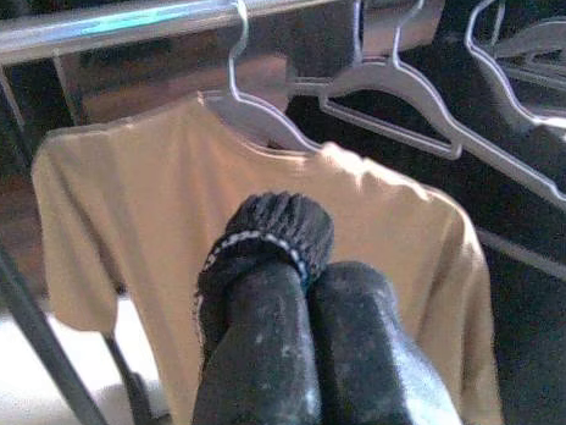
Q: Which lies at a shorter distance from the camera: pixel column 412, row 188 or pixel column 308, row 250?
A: pixel column 308, row 250
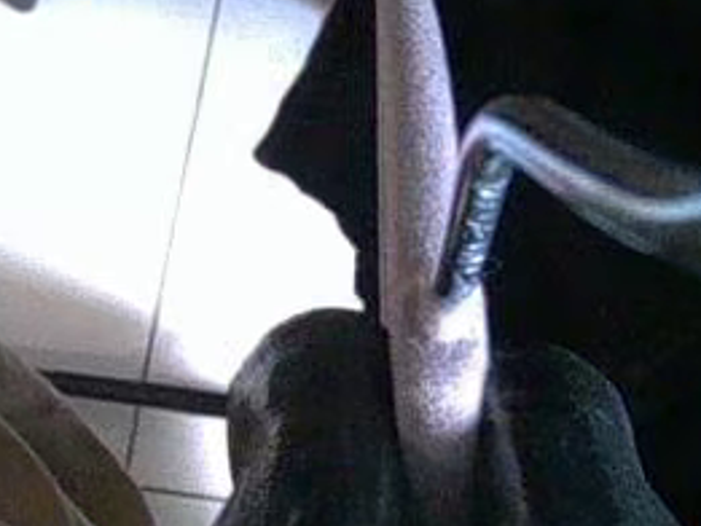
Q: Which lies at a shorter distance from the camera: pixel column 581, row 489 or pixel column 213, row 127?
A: pixel column 581, row 489
